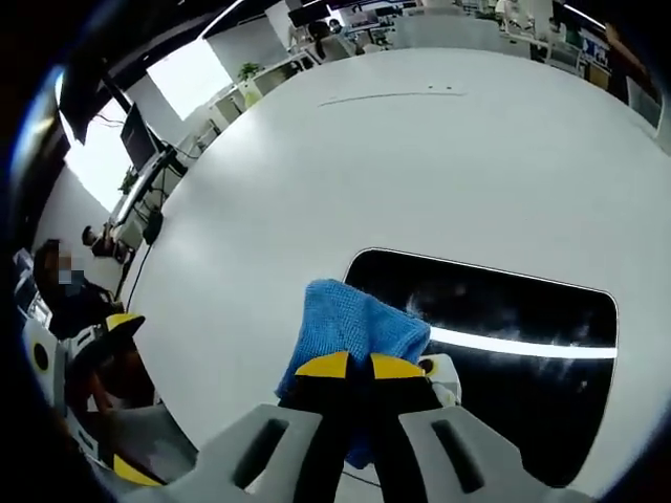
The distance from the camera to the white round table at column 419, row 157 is twenty-one centimetres.
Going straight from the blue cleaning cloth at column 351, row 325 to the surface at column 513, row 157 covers twenty-four centimetres.
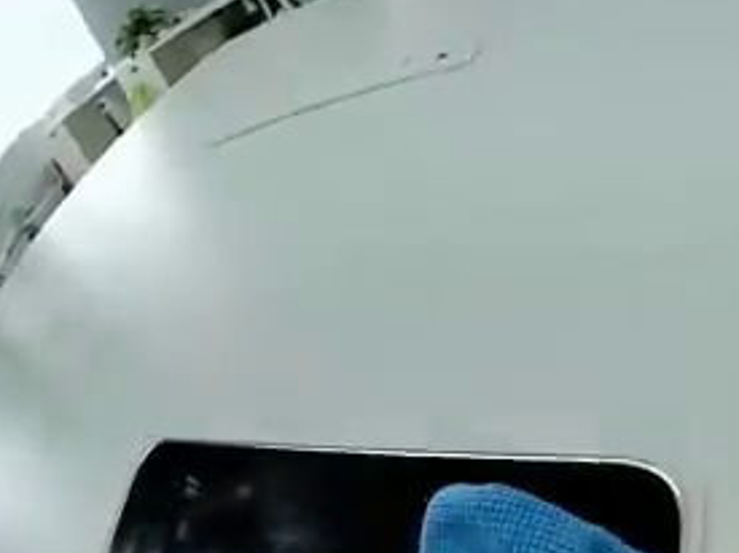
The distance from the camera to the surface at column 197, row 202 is forty-six centimetres.
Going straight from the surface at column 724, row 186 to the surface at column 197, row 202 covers thirty-eight centimetres.
